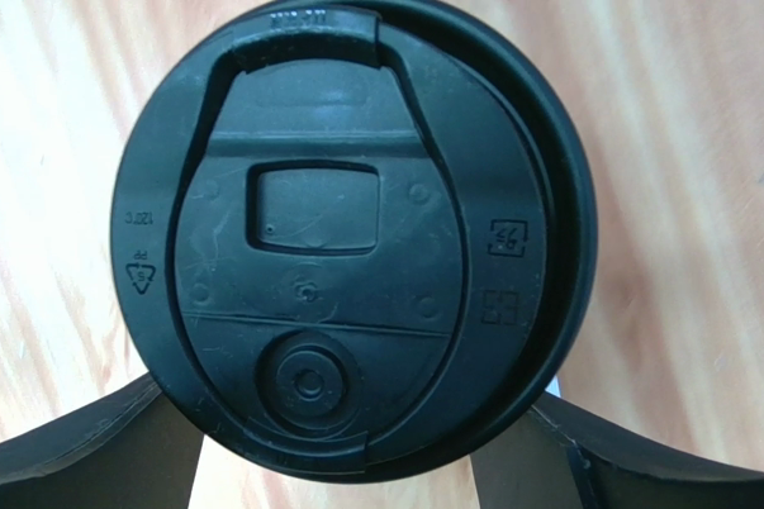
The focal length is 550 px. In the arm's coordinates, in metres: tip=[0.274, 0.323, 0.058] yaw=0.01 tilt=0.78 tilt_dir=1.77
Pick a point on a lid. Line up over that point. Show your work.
Lid: at (351, 233)
Where the gripper would land: (331, 364)
Offset right in the image ≈ 0.014 m
Offset up in the image ≈ 0.035 m
Image right, in the arm's axes = (cos(yaw), sin(yaw)) = (cos(0.01), sin(0.01)) = (1.000, 0.010)
Image up, in the arm's axes = (-sin(yaw), cos(yaw)) = (-0.010, 1.000)
Move = offset right × image right + offset up × image up = 0.014 × (1.000, 0.010) + 0.035 × (-0.010, 1.000) = (0.014, 0.035) m
New position = tip + move = (0.274, 0.323) + (0.014, 0.035) = (0.288, 0.358) m
Length of the move = √(0.014² + 0.035²) = 0.038 m
Already lined up (within 0.02 m)? 0.038 ≥ 0.02, so no
